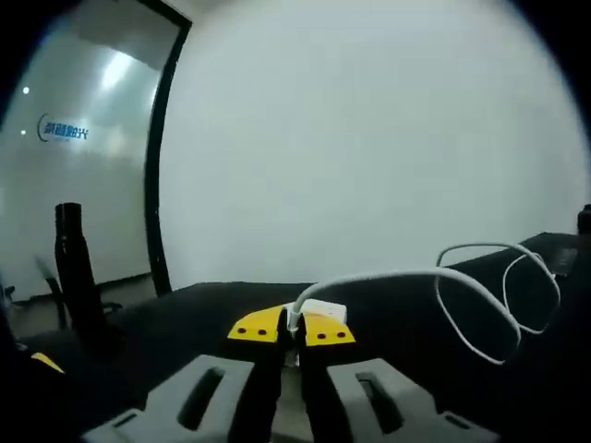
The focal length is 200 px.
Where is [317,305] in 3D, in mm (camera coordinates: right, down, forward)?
(30, 117, 247)

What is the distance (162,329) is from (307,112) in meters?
0.574

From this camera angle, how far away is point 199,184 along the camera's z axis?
21.74 inches

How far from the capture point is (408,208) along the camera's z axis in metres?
0.385

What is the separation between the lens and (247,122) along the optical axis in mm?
499

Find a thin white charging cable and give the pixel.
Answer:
(499,305)

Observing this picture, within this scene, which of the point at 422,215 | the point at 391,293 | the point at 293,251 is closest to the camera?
the point at 391,293

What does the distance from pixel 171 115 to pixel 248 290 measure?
0.747 meters

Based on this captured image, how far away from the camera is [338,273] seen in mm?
441

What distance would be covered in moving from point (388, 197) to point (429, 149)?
6.58 inches

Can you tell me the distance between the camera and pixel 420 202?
1.231ft

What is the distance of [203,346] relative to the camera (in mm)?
205

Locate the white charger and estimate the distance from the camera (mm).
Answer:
[331,309], 237 mm

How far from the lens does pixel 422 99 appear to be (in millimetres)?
350

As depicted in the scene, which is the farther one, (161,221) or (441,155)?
(161,221)

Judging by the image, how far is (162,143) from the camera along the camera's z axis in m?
0.617

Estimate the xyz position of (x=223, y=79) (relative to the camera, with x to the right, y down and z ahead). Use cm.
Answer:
(-25.2, -50.2, 52.4)

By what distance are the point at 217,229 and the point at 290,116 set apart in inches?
14.77
